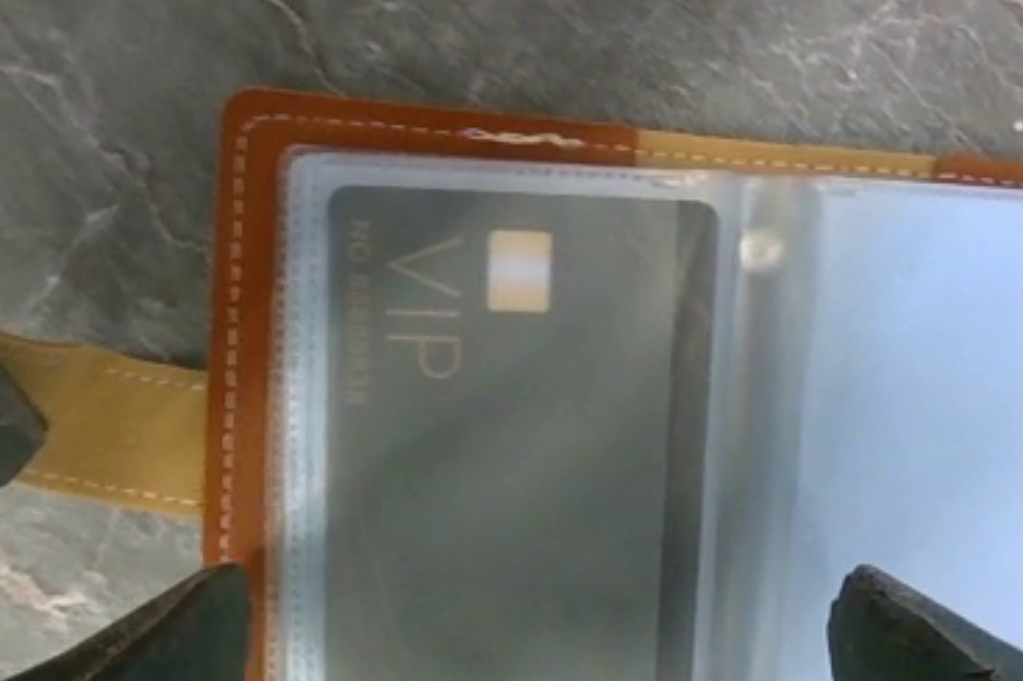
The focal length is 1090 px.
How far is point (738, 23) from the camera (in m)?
0.16
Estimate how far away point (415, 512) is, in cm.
15.7
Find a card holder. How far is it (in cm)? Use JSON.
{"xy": [601, 418], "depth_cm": 15.7}
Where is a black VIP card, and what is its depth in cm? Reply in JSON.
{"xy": [521, 334], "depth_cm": 15.4}
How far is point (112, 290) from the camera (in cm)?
15.8
